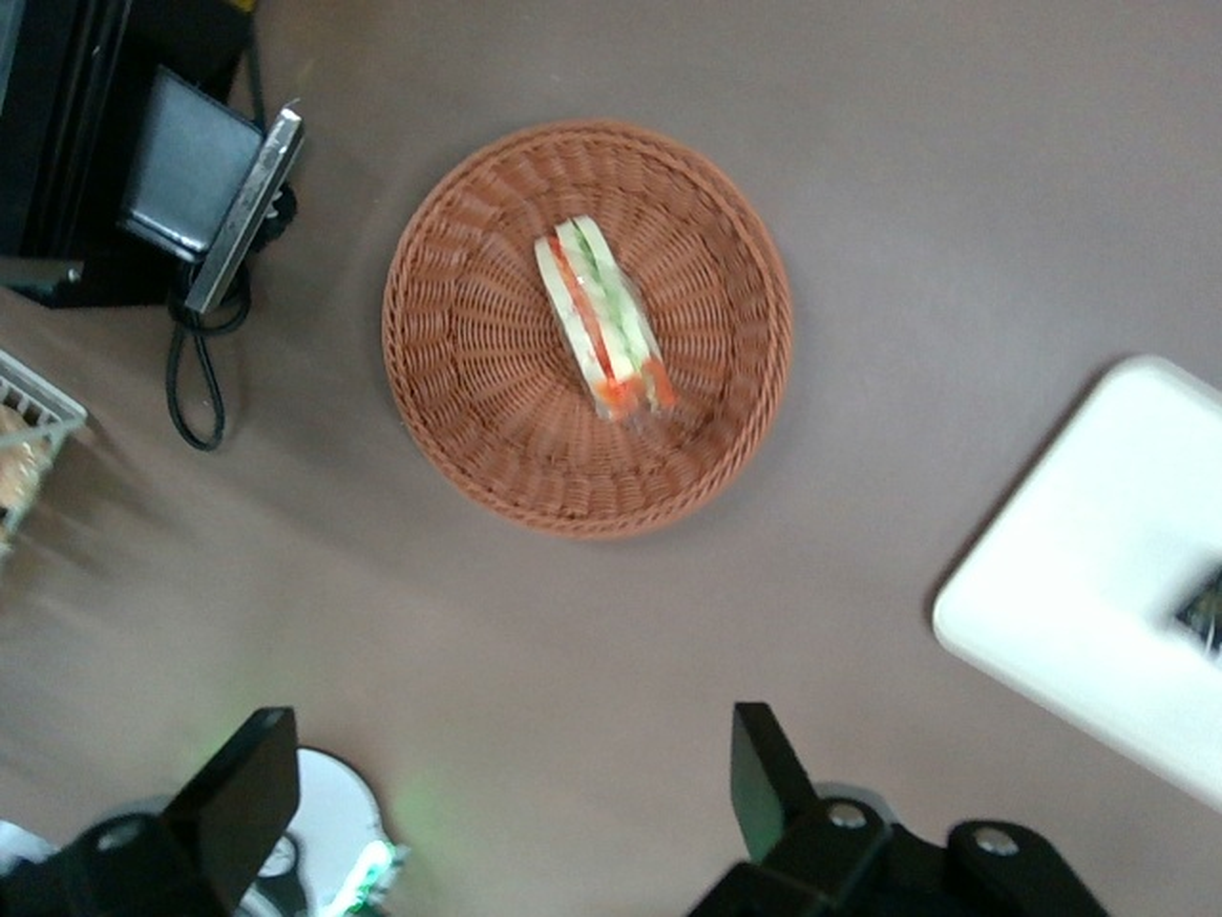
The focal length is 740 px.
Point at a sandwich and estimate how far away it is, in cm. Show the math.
Location: (602, 342)
Opposite edges: (566, 336), (638, 305)
Span in the image = √((638 - 566)² + (336 - 305)²) = 78 px
Real span ≈ 5.1 cm
Distance = focal length · real span / span in the image = 740 · 5.1 / 78 = 48.4 cm
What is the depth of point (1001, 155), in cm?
52.8
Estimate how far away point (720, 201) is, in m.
0.50
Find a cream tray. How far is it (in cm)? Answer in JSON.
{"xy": [1089, 593], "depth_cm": 59.6}
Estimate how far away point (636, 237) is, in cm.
54.8
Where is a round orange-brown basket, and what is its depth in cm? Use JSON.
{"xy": [495, 419], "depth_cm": 59.3}
